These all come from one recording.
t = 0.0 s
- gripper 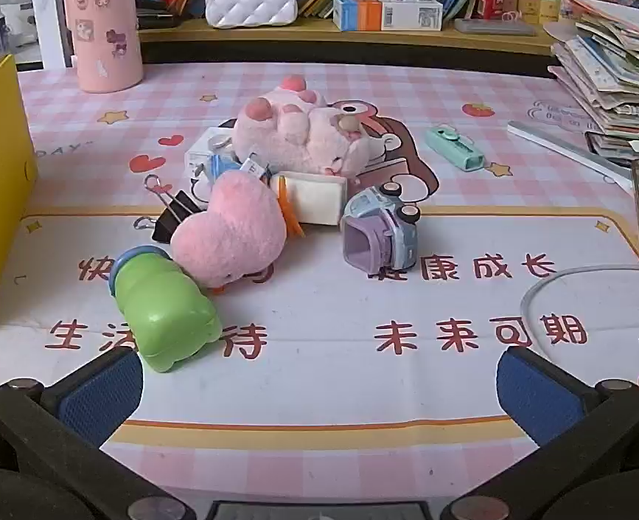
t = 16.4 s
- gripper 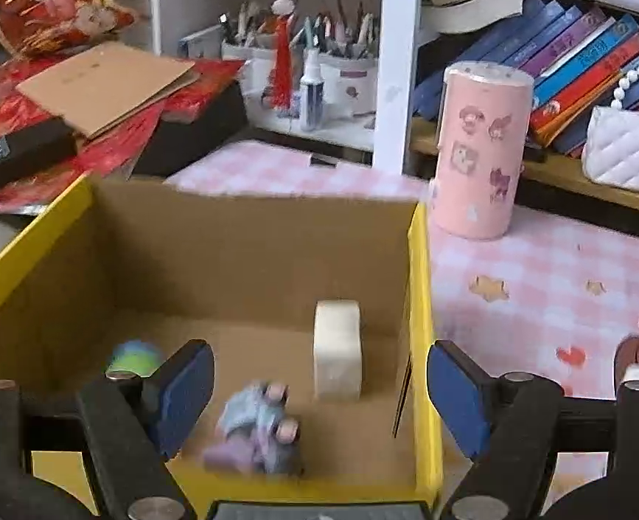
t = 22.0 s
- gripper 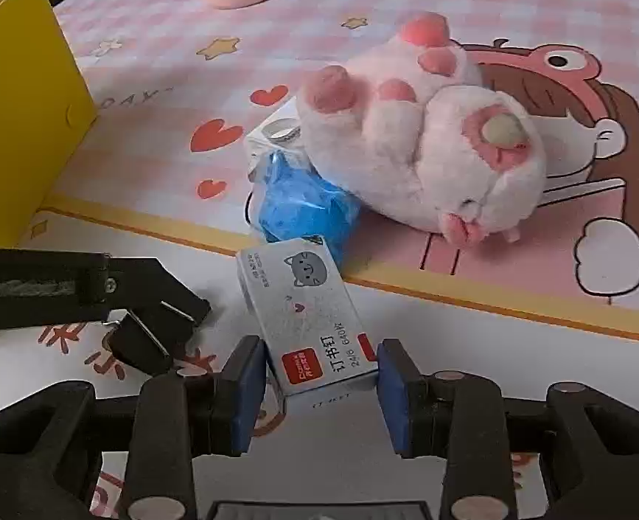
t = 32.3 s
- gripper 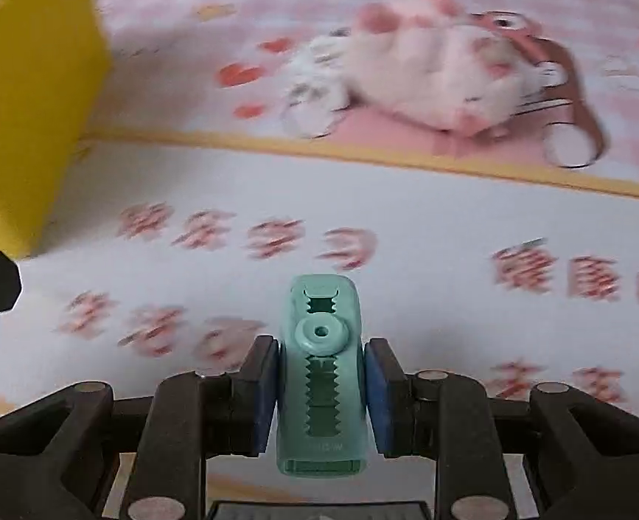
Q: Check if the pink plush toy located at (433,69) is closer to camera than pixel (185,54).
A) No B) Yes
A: B
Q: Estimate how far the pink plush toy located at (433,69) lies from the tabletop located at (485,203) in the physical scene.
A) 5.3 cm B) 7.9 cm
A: B
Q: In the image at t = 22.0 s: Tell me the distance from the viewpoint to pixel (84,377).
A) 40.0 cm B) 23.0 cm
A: B
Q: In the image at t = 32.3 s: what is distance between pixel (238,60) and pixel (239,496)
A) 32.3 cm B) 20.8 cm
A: A
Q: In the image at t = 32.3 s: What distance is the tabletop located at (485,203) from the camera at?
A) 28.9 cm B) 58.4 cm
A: A
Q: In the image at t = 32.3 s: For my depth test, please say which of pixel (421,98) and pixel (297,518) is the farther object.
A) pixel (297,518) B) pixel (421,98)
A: B
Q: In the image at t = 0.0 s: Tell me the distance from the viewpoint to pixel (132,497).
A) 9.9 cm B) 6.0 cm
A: B
